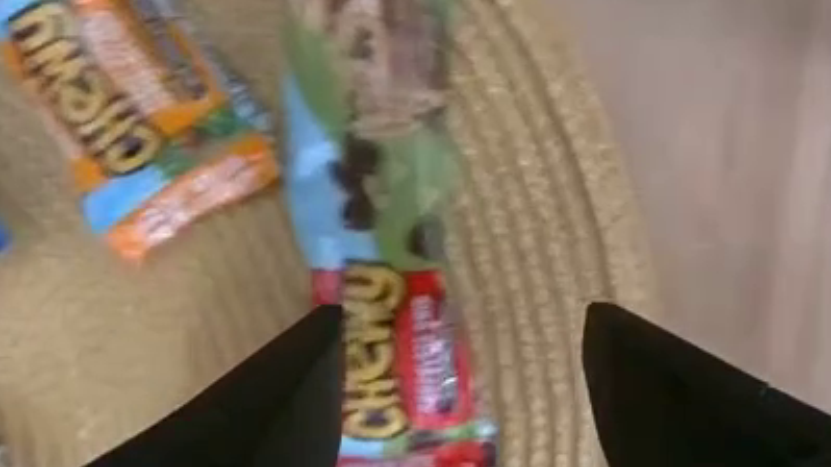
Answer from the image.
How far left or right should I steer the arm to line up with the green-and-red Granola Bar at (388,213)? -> Left 1.2 cm
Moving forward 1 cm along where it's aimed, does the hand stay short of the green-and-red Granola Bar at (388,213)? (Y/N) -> Y
